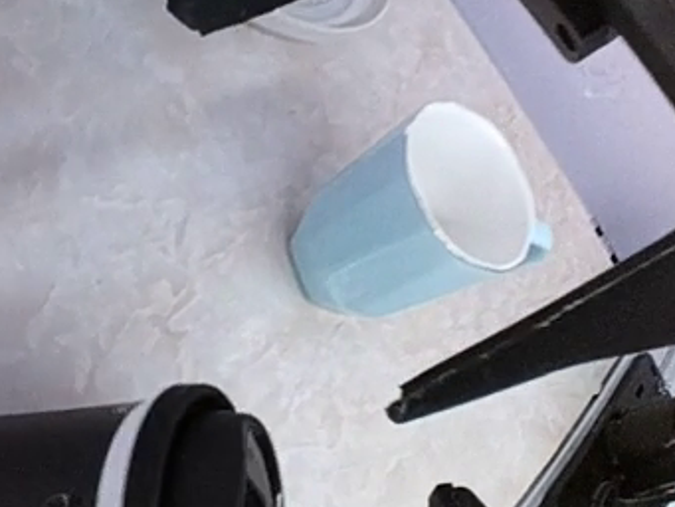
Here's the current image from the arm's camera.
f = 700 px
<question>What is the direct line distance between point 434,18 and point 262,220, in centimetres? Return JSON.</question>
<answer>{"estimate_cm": 27.6}</answer>
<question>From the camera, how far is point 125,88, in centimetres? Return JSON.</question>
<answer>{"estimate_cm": 35.0}</answer>
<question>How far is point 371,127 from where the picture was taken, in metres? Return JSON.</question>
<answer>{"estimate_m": 0.454}</answer>
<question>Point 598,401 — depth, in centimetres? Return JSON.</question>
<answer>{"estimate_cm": 50.4}</answer>
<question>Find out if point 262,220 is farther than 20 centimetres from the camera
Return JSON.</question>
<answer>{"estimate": true}</answer>
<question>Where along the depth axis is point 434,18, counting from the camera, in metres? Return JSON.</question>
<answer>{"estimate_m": 0.551}</answer>
